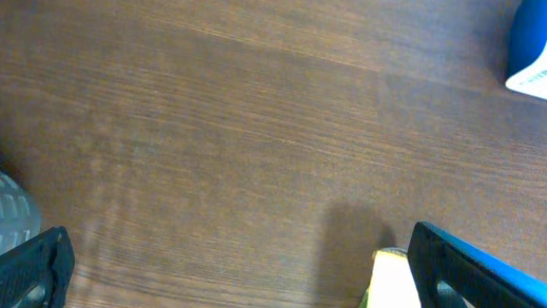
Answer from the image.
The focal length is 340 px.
<question>How far off is the glowing blue-rimmed scanner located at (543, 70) from the hand's fingertips?</question>
<answer>0.414 m</answer>
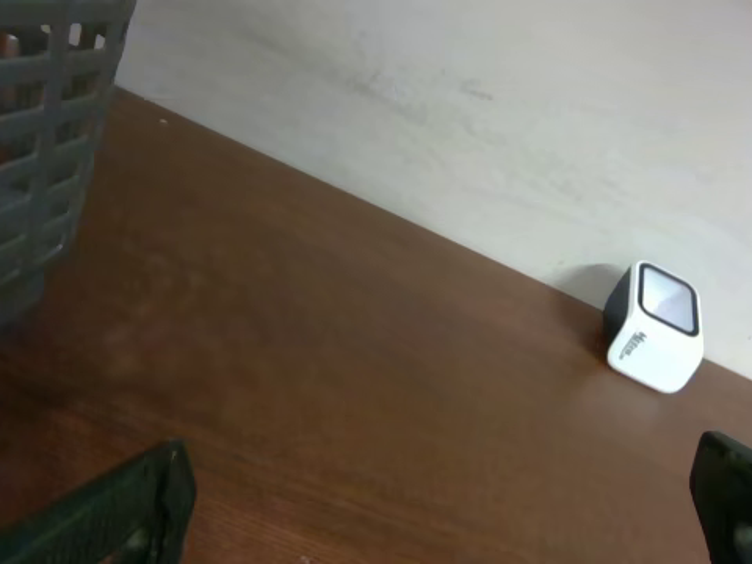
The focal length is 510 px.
<question>How far off is the grey basket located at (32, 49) from the hand's fingertips?</question>
<answer>0.229 m</answer>
